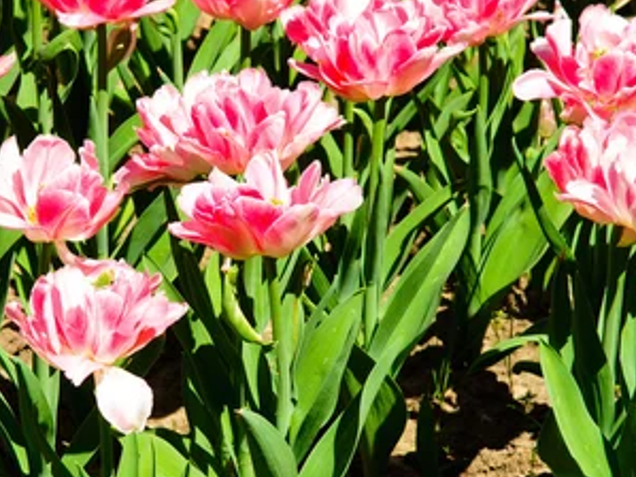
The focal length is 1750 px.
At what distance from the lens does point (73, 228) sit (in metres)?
2.08

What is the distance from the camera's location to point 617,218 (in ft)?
6.89

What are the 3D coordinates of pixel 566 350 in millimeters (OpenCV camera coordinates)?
(355, 160, 2524)

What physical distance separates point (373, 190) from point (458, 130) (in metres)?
0.75

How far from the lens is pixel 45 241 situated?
2.13 m

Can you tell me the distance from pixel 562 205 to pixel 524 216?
65 millimetres

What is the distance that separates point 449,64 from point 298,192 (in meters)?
1.48

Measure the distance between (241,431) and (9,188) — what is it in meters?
0.52

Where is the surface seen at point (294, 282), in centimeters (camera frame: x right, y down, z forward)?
(-3, 6, 260)

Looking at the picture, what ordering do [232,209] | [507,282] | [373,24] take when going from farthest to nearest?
1. [507,282]
2. [373,24]
3. [232,209]

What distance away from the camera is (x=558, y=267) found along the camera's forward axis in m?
2.57

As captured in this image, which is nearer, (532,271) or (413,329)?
(413,329)

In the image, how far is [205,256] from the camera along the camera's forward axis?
9.85 feet

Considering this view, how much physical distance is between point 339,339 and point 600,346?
14.0 inches

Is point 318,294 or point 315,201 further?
point 318,294

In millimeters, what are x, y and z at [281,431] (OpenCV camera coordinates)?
(-48, 253, 2305)

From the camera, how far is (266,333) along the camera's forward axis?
7.92 ft

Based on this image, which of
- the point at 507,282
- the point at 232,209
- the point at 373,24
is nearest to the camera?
the point at 232,209

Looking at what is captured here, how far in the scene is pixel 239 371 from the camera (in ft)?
7.62

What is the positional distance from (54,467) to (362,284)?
26.3 inches

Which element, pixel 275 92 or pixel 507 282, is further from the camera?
pixel 507 282

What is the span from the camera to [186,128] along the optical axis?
215 cm

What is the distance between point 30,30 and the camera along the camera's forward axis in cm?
316
